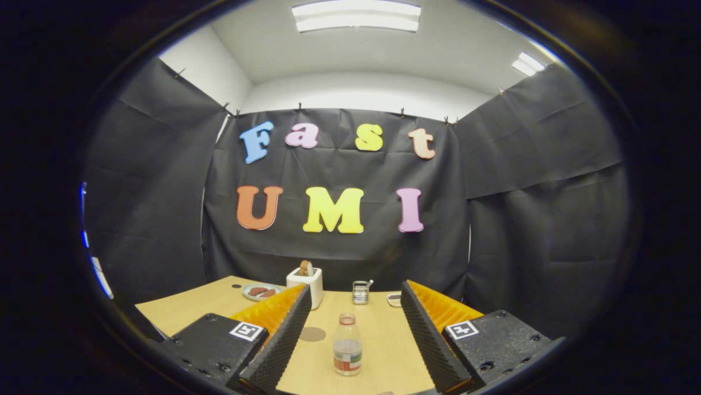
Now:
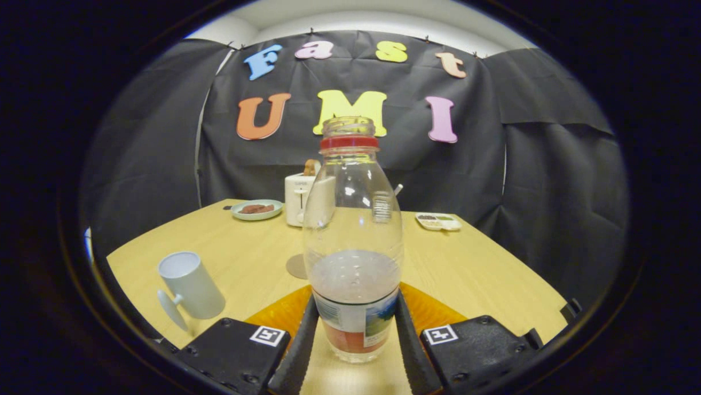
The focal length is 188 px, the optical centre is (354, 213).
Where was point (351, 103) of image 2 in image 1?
[334, 202]
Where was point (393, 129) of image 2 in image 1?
[369, 226]
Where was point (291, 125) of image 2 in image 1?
[285, 221]
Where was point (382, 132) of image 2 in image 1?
[360, 229]
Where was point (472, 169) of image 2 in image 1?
[438, 249]
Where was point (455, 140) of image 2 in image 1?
[421, 228]
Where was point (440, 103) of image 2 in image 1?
[409, 194]
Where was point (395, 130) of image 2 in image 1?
[370, 226]
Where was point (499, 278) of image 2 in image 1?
hidden
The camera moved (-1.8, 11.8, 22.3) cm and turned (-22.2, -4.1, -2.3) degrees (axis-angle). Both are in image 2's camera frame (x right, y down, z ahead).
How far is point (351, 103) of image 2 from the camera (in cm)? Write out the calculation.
Match in image 1: (334, 202)
Lens distortion: too large to triangulate
Depth ~ 74.6 cm
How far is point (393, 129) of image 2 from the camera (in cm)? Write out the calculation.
Match in image 1: (369, 226)
Lens distortion: too large to triangulate
Depth ~ 75.9 cm
